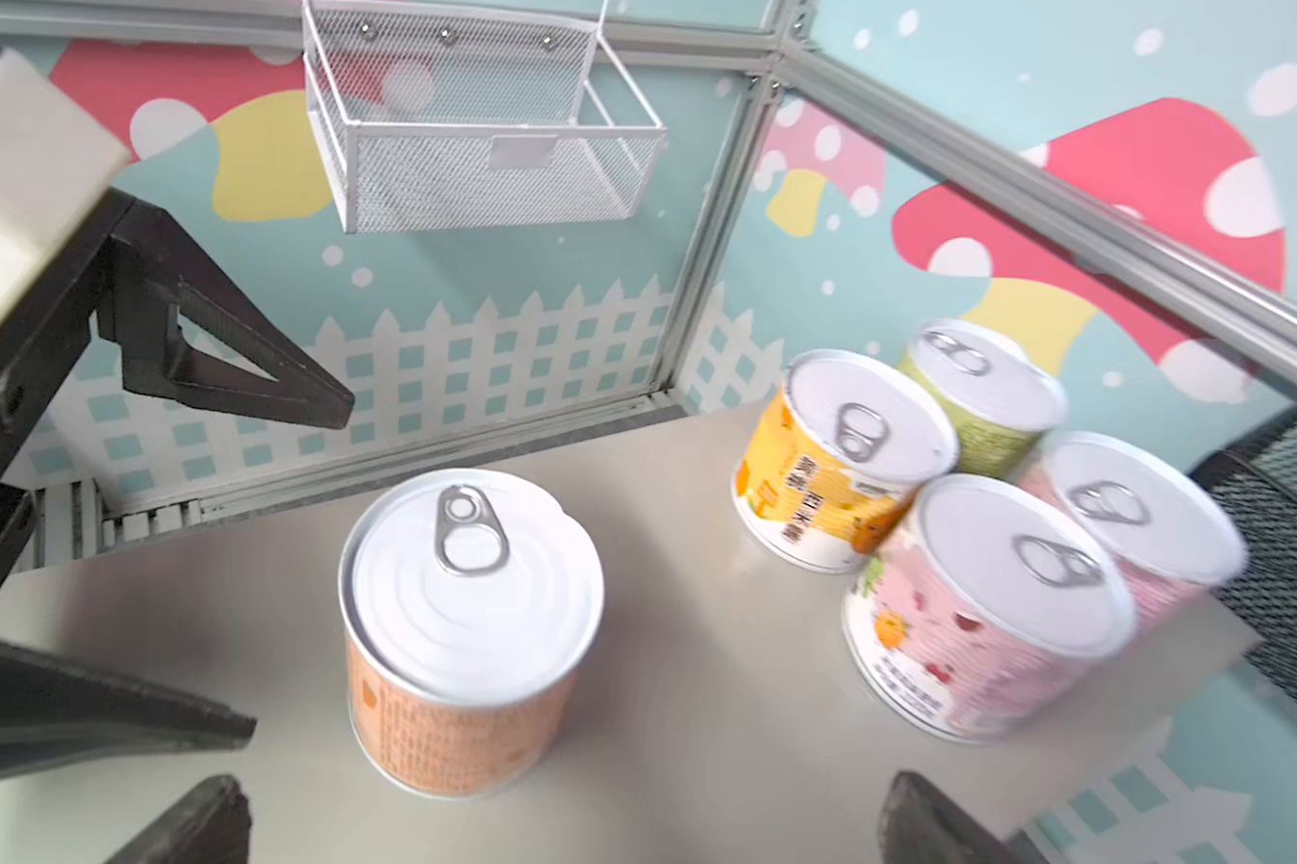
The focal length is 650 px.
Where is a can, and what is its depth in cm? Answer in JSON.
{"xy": [472, 575], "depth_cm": 18.8}
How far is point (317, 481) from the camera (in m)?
0.768
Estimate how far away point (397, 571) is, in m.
0.184
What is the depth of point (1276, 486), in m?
0.304
